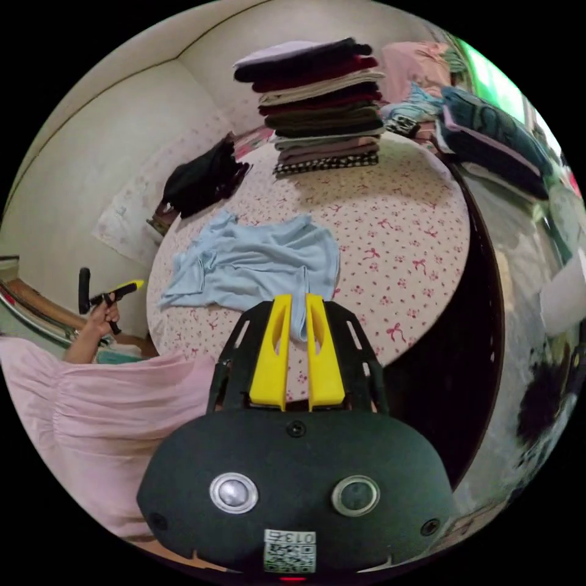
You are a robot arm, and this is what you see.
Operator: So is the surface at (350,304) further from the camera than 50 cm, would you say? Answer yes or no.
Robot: no
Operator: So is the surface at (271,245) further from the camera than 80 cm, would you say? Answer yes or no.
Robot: no
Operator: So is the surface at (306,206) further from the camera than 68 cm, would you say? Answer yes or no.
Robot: no
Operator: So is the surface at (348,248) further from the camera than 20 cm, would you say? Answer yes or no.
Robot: yes
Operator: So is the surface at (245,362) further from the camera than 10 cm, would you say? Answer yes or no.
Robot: no
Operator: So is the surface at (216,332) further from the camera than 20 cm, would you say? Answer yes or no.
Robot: yes
